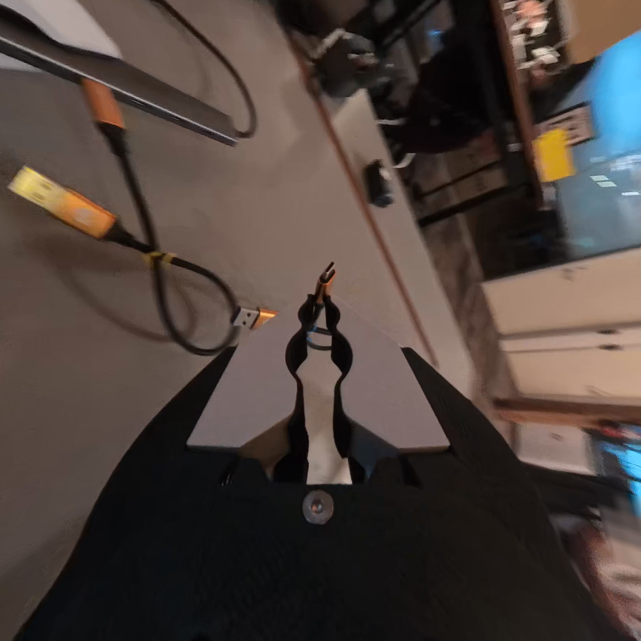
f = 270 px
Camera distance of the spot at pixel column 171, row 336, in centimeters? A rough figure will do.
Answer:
18
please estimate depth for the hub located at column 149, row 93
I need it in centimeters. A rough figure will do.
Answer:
15
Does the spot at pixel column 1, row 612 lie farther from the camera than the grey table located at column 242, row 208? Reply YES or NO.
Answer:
NO.
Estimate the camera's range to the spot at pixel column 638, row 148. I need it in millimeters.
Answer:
2431
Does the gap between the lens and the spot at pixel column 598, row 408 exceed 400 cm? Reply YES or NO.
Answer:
NO.
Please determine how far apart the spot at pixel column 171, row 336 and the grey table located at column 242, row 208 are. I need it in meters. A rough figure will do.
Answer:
0.13
